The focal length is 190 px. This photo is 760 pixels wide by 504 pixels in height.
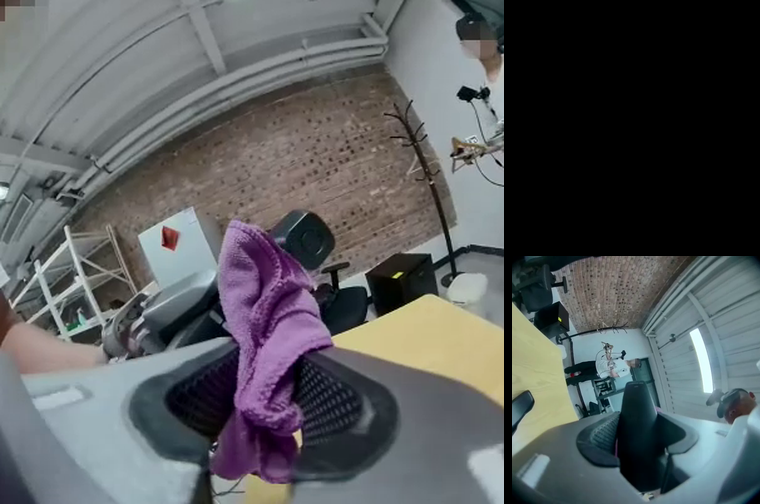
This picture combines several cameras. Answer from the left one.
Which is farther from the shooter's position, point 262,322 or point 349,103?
point 349,103

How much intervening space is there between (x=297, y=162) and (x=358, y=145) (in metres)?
0.68

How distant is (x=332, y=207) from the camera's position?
1.77 meters

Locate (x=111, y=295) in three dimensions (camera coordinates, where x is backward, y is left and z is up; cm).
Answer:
(-218.8, 186.2, -56.9)

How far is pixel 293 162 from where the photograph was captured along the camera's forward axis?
5.821ft

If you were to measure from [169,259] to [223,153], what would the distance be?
123.4cm

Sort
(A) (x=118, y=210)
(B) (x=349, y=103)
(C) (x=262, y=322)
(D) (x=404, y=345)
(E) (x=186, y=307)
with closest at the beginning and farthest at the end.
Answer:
(C) (x=262, y=322)
(E) (x=186, y=307)
(D) (x=404, y=345)
(B) (x=349, y=103)
(A) (x=118, y=210)

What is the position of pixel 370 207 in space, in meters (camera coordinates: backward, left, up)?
(-1.713, -1.221, 0.465)

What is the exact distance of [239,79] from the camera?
1397 millimetres

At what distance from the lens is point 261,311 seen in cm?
9.5

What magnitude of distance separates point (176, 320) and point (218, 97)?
2.12m

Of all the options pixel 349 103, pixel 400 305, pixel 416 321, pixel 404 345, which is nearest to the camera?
pixel 404 345

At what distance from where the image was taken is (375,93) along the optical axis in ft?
4.98

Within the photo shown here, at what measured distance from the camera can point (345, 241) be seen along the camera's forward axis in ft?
5.90

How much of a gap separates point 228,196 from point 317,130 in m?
1.17

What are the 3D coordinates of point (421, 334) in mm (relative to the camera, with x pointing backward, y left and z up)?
(-372, -453, -224)

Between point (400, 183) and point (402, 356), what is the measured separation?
2030 millimetres

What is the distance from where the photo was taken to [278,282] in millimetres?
98

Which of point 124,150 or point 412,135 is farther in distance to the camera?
point 124,150

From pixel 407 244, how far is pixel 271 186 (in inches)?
64.10

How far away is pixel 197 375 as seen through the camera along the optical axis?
2.61 inches

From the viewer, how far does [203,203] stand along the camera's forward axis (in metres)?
1.96

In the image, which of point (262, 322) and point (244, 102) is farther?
point (244, 102)
